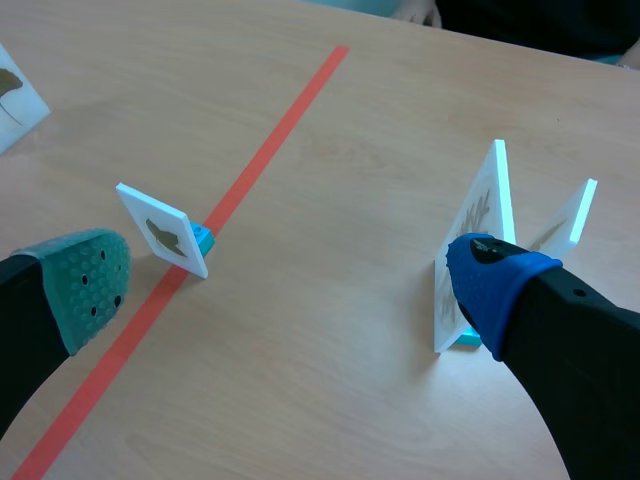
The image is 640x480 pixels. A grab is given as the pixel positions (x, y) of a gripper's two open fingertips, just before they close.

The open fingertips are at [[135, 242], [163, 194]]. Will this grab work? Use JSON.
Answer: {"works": true}

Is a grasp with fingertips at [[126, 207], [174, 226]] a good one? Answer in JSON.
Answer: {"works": false, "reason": "finger_hits_object"}

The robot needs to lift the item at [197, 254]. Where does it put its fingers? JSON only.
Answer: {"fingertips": [[121, 215], [206, 233]]}

